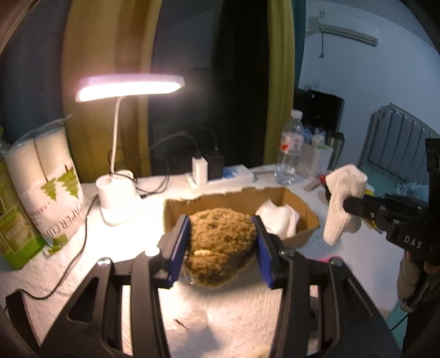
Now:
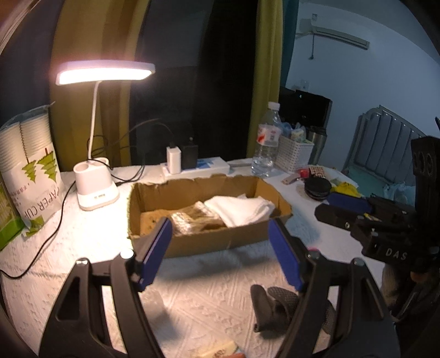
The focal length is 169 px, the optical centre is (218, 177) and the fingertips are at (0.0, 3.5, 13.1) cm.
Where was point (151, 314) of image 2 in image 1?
[196, 330]
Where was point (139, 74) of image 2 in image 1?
[165, 88]
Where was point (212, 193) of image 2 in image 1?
[244, 206]
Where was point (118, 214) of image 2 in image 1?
[147, 227]
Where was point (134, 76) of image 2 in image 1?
[160, 90]
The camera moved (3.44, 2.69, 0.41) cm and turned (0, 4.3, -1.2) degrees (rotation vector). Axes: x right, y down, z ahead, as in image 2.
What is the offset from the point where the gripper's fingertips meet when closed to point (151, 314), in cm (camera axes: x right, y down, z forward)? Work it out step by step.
In image 1: (196, 330)
Lens distortion: too large to triangulate
Depth: about 12.9 cm
Right of the camera: about -7.5 cm
Down from the camera: about 15.1 cm
Offset = (right, down, depth) - fingertips = (-7.5, 15.1, 12.9) - (0.0, 3.5, 13.1) = (-7.5, 11.6, -0.2) cm
Between the fingers? no
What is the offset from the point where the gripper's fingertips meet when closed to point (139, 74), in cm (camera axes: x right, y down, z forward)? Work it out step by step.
In image 1: (165, 88)
Lens distortion: too large to triangulate
Depth: about 20.8 cm
Right of the camera: about -12.6 cm
Down from the camera: about -16.3 cm
Offset = (right, down, depth) - fingertips = (-12.6, -16.3, 20.8) - (0.0, 3.5, 13.1) = (-12.6, -19.8, 7.7) cm
Between the fingers? no
